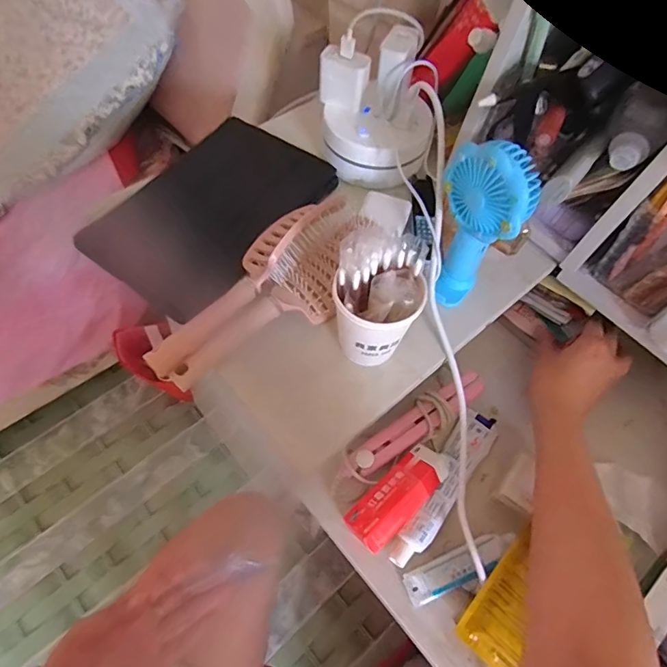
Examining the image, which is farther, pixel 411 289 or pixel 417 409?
pixel 417 409

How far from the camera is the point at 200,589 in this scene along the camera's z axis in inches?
17.16

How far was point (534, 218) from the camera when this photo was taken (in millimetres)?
501

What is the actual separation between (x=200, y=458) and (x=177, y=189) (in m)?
0.755

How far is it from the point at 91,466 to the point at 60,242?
0.515 meters

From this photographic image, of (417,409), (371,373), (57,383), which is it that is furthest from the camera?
(57,383)

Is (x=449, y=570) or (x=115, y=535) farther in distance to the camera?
(x=115, y=535)

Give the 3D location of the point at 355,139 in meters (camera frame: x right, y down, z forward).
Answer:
(0.024, -0.211, 0.515)

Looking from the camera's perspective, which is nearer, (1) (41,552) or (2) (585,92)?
(2) (585,92)

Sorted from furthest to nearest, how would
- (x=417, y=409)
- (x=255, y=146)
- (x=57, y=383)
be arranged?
(x=57, y=383) → (x=255, y=146) → (x=417, y=409)

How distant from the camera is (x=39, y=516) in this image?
1.023 m

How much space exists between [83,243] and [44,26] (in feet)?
1.863

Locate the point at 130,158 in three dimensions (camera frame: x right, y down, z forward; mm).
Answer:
(-398, -343, 928)

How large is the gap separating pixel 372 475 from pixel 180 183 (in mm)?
365

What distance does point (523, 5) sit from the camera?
1.264 ft

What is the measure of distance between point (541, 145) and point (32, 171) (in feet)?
2.546

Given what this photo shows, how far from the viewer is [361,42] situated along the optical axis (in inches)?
24.38

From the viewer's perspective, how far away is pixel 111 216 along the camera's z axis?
0.494m

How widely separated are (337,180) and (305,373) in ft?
0.784

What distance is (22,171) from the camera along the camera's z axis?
775mm

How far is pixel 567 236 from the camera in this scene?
19.19 inches

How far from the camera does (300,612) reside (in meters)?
0.959

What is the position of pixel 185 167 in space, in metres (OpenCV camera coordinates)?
(-0.159, -0.178, 0.508)
